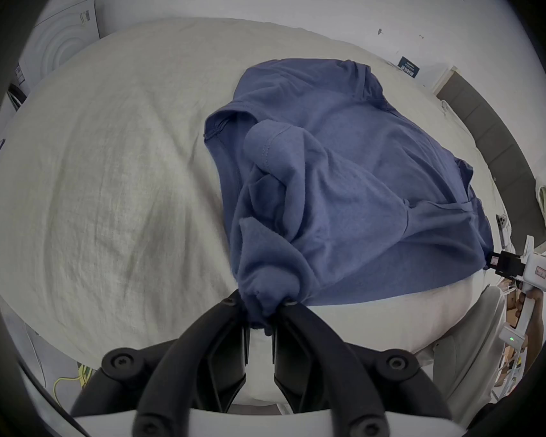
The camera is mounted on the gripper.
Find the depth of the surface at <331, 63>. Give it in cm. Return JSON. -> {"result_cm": 21.8}
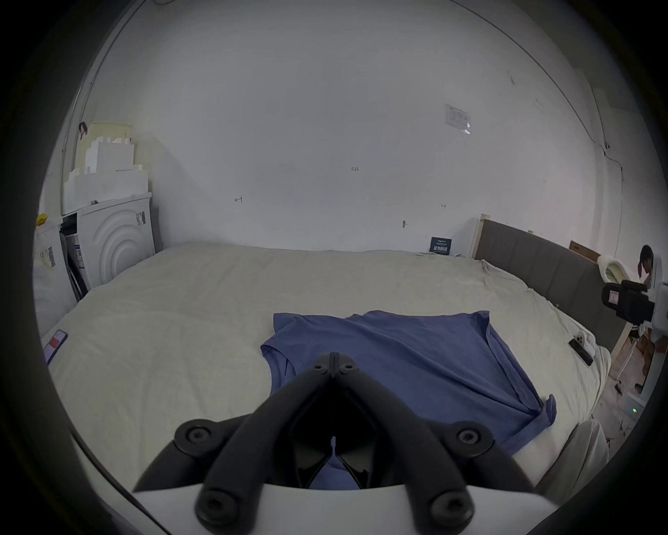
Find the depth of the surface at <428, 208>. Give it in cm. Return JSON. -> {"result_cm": 112.2}
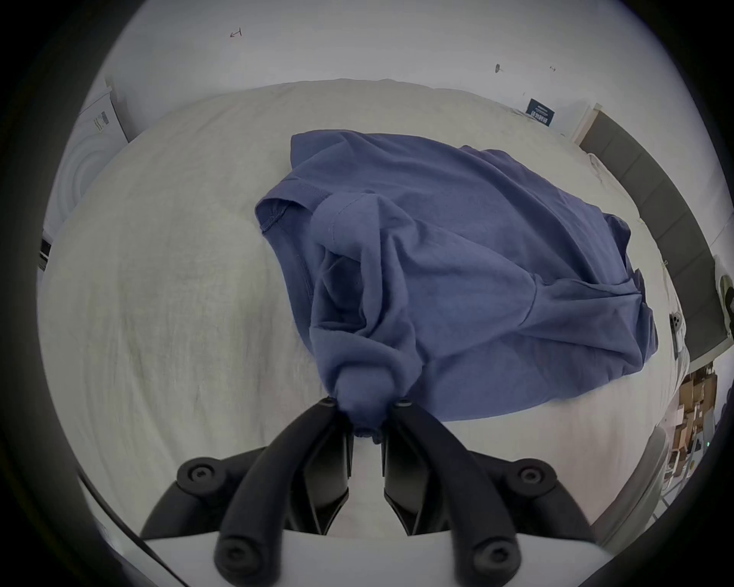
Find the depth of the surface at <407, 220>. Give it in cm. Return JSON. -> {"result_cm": 13.2}
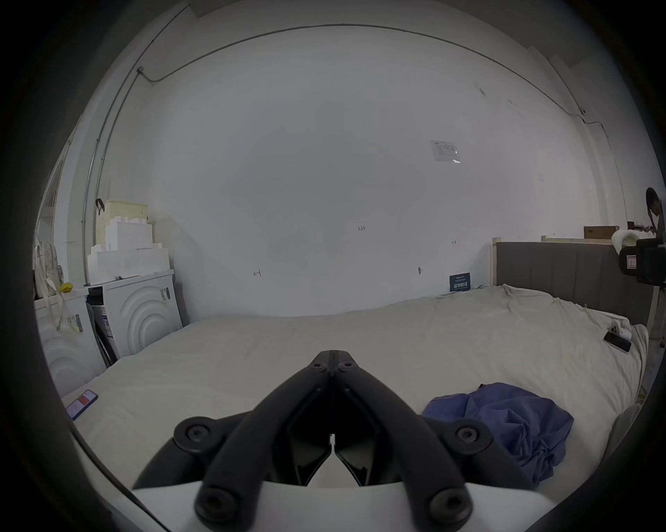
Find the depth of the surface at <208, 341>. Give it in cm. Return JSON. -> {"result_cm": 72.3}
